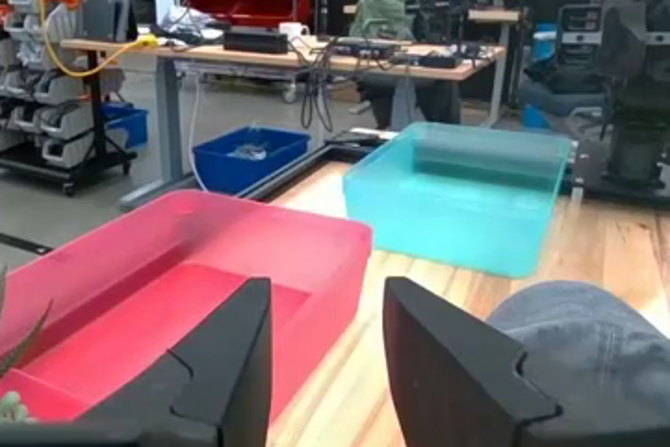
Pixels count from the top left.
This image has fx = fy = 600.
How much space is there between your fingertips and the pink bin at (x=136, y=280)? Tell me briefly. Estimated at 16.0 inches.
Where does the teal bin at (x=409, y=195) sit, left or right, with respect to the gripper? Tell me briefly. Right, I think.
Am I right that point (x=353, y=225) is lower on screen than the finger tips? No.
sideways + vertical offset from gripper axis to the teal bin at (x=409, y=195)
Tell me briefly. Move the gripper 4.2 inches right and 4.8 inches down.
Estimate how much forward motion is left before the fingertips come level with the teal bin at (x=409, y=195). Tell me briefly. 16.2 inches forward.
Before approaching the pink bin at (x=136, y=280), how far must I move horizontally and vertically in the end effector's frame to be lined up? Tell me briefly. The gripper should go 5.0 inches left and 6.8 inches down.
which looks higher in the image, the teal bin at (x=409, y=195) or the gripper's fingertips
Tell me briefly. The teal bin at (x=409, y=195) is higher in the image.
